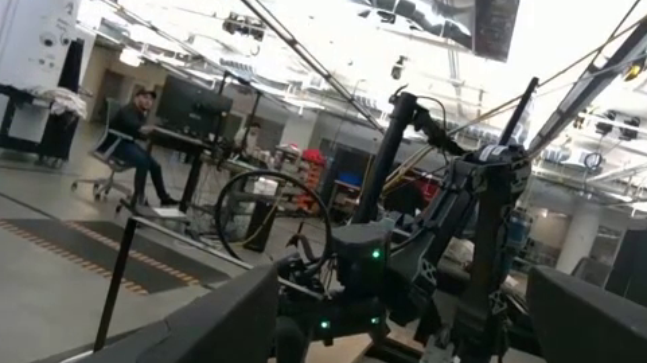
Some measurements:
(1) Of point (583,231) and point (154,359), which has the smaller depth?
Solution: point (154,359)
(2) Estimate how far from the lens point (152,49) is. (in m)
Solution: around 4.48m
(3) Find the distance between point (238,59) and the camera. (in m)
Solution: around 4.47m
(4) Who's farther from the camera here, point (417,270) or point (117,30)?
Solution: point (117,30)
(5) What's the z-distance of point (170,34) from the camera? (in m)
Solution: around 4.41m
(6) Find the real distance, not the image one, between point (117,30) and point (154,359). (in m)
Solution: around 4.98m
